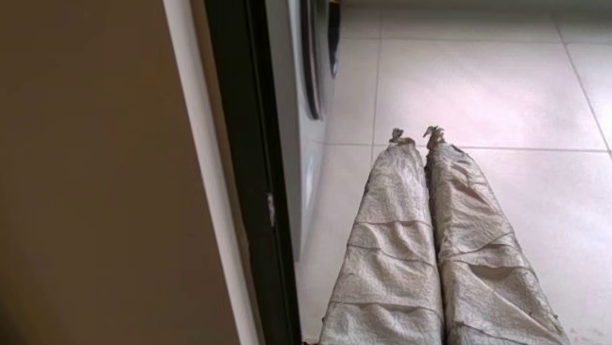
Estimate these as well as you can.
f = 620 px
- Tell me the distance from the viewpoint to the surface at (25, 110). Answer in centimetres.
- 60.0 cm
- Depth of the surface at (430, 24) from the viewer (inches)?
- 88.0 in
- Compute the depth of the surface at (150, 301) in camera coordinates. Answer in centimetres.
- 77.5 cm
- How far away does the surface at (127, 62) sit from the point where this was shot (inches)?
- 21.5 in
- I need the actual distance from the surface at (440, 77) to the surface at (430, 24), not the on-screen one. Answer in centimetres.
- 36.4 cm
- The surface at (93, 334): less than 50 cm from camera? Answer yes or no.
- no
